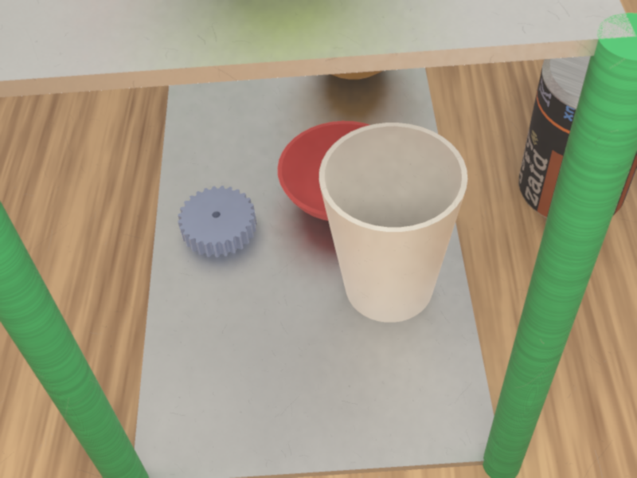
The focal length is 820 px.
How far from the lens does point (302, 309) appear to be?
0.53 metres

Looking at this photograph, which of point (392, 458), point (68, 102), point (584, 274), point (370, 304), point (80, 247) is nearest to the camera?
point (584, 274)

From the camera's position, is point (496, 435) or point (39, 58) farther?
point (496, 435)

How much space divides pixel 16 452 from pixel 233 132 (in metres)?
0.28

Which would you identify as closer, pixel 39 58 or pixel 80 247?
pixel 39 58

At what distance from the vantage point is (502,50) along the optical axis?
23.0cm

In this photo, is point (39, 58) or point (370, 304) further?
point (370, 304)

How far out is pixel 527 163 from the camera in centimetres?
55.5

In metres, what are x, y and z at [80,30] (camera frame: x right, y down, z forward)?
(-0.070, -0.062, 0.242)

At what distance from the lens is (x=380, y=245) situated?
0.44 meters

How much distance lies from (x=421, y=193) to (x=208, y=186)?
0.17 metres

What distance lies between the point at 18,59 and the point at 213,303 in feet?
1.02

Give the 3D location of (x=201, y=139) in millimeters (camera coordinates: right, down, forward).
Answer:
(-90, -76, 626)

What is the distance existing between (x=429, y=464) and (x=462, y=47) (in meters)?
0.29

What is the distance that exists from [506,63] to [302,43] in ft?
1.55

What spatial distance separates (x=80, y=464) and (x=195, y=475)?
7.0 centimetres

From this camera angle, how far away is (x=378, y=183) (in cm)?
50.3

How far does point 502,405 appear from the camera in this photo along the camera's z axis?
1.307 feet

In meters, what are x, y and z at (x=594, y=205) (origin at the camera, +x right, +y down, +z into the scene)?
(0.091, -0.011, 0.270)

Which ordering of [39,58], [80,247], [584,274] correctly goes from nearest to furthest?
1. [39,58]
2. [584,274]
3. [80,247]

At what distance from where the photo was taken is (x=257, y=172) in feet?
1.97

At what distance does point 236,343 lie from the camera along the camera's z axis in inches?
20.15

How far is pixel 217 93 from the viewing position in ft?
2.15
